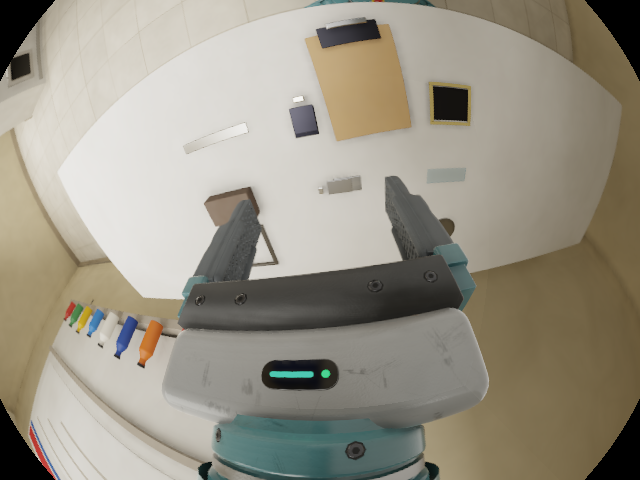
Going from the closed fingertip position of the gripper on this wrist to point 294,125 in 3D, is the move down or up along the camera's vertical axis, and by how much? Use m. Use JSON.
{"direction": "up", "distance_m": 0.157}

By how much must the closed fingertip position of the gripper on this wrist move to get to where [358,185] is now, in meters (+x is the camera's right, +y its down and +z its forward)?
(0.071, -0.074, 0.230)

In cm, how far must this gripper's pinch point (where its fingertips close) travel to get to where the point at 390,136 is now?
25.5

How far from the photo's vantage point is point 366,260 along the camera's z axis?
0.511 meters

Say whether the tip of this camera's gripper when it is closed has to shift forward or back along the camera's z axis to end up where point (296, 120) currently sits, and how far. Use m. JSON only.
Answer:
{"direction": "forward", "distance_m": 0.152}

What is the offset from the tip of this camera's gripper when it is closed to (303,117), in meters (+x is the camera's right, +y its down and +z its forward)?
(-0.025, -0.167, 0.149)

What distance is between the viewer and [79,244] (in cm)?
160.7

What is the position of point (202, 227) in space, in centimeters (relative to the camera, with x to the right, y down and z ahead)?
(-27.6, -2.9, 45.4)

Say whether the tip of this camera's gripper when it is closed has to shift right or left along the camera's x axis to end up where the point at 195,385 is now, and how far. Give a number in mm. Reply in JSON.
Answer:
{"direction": "left", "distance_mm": 33}

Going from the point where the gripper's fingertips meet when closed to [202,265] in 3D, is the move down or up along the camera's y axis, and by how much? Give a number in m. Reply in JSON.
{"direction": "down", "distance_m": 0.039}

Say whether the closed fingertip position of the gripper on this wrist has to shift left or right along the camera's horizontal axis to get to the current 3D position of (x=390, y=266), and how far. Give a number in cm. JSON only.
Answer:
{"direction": "right", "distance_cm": 2.3}

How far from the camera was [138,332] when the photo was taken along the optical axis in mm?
768

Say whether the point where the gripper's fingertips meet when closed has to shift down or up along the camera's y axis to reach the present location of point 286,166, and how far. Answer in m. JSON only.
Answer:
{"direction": "up", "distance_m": 0.104}

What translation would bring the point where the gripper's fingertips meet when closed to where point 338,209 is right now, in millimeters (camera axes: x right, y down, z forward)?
(37, -34, 268)

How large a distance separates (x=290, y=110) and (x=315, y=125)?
47 mm

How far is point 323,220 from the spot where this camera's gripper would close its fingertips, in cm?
28.7

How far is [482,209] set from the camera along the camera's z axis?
1.316 feet

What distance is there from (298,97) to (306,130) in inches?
2.25

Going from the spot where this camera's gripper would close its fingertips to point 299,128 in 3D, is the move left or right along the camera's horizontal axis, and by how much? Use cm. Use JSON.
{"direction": "left", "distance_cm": 3.2}

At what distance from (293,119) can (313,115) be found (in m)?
0.032
